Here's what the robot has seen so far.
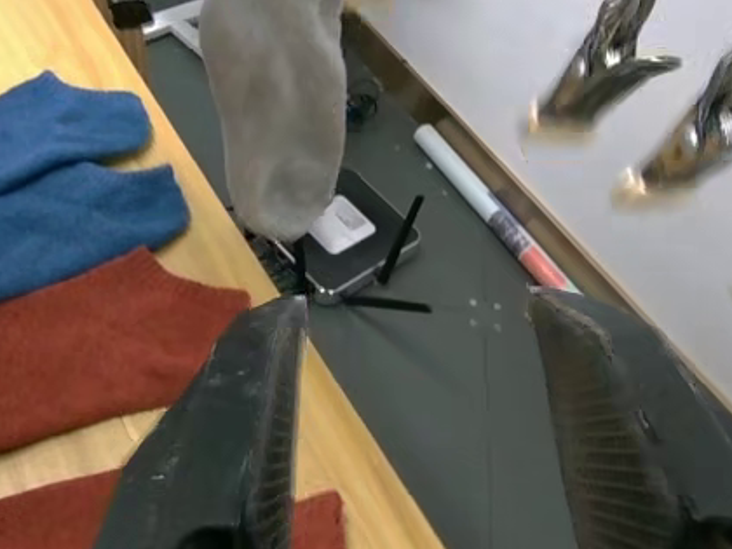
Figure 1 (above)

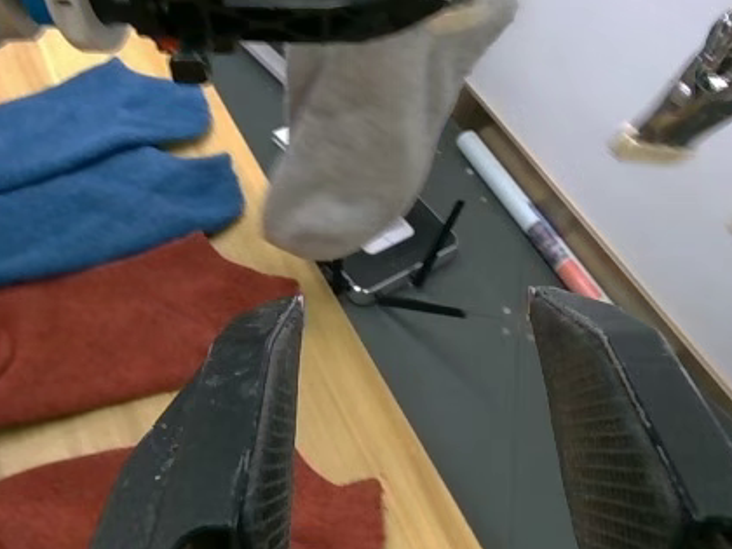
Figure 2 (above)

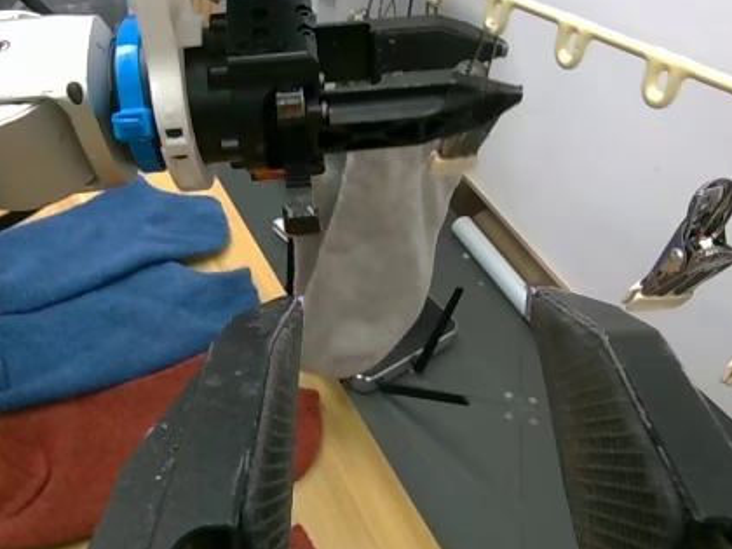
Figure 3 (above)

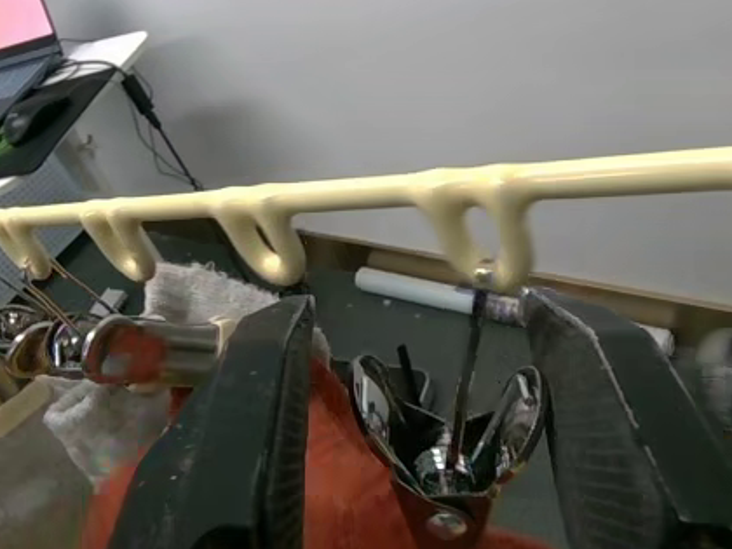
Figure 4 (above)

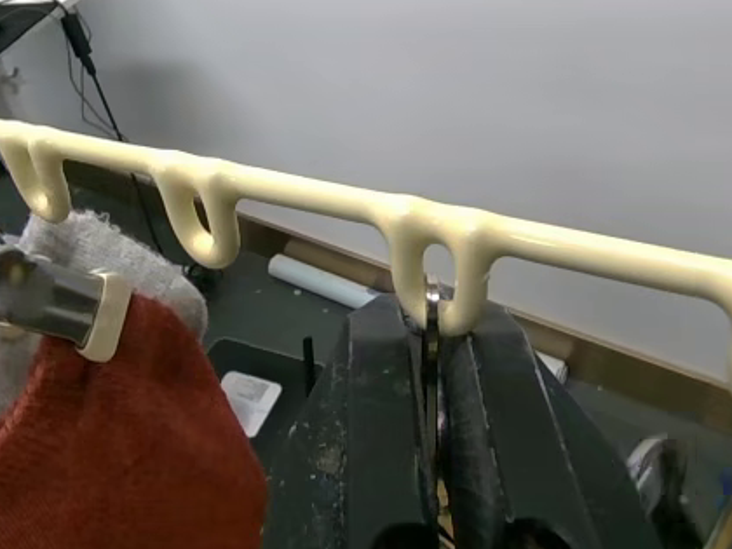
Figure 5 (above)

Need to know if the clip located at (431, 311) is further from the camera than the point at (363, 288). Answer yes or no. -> no
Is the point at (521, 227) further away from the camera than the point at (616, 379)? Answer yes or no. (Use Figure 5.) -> no
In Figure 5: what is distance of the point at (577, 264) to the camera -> The point at (577, 264) sits about 7.9 cm away.
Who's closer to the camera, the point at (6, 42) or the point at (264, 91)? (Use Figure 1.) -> The point at (264, 91), it seems.
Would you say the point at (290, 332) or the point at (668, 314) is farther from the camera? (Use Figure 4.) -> The farther one is the point at (668, 314).
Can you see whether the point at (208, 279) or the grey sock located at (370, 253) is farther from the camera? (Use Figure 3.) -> The point at (208, 279) is the more distant one.
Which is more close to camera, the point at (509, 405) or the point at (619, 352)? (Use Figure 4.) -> The point at (619, 352), I think.
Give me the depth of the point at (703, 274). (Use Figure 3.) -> Estimated at 22.9 cm.
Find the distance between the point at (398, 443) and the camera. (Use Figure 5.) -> The depth is 6.6 cm.
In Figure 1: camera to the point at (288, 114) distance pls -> 36.2 cm.
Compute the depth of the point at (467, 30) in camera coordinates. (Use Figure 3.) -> Looks like 26.1 cm.
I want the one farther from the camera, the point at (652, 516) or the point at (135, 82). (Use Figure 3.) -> It would be the point at (135, 82).
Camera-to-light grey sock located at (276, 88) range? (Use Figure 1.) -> Depth: 34.7 cm.
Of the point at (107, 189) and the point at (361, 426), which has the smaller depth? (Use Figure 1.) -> The point at (361, 426) is in front.
